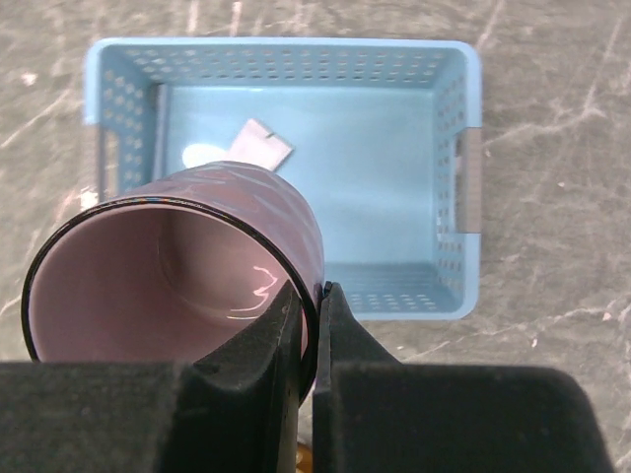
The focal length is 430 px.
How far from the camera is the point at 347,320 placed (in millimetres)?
102

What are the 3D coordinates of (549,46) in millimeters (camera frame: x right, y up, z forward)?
(224, 181, 397)

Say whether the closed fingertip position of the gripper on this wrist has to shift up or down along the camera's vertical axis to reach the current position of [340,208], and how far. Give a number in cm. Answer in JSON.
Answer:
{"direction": "up", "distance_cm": 4.4}

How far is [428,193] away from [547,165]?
119 mm

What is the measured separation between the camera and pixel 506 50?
398mm

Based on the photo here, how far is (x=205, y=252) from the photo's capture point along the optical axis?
0.18 meters

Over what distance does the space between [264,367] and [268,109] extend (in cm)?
35.8

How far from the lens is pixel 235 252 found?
185 mm

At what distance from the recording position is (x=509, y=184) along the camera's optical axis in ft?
1.31

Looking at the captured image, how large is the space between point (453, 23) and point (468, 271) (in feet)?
0.80

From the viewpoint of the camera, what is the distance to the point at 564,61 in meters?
0.40

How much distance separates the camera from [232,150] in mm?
391

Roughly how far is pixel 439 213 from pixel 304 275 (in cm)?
28.4

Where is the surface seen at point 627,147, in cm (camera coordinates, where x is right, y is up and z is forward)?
(30.0, 8.6, 39.7)

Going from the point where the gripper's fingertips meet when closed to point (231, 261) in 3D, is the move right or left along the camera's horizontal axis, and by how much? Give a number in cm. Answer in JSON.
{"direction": "left", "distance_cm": 3.6}

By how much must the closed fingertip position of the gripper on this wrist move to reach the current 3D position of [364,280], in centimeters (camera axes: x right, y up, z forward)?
(4.6, -2.3, 25.0)

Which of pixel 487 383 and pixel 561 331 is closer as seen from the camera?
pixel 487 383

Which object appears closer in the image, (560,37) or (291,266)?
(291,266)

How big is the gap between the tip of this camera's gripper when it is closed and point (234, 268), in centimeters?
5.1

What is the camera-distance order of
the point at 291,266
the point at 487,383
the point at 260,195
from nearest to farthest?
the point at 487,383 → the point at 291,266 → the point at 260,195

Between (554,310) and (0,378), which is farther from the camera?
(554,310)

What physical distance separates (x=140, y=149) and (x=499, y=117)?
33.2 centimetres

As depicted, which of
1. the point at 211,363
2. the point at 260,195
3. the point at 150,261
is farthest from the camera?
the point at 150,261

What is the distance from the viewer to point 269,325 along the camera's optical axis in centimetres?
9.9

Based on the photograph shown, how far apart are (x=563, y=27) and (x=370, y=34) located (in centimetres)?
18.5

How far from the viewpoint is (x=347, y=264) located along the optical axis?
400 millimetres

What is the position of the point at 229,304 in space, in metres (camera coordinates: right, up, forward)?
(-0.038, -0.030, 0.190)
